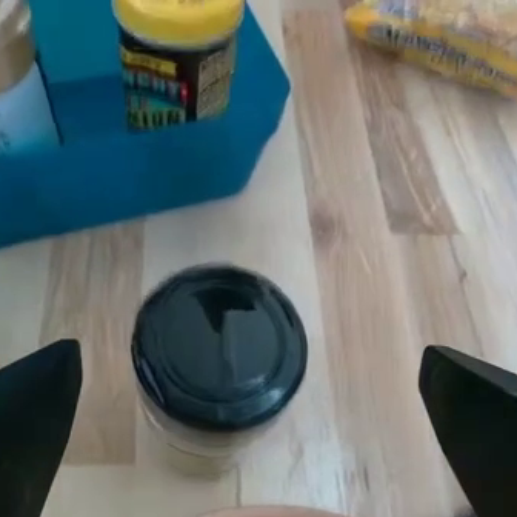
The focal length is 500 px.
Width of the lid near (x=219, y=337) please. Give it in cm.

4.3 centimeters

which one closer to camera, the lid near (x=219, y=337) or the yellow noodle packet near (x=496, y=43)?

the lid

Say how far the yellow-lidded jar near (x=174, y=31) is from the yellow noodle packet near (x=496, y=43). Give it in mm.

218 millimeters

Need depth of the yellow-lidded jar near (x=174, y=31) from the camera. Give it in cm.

17.7 centimeters

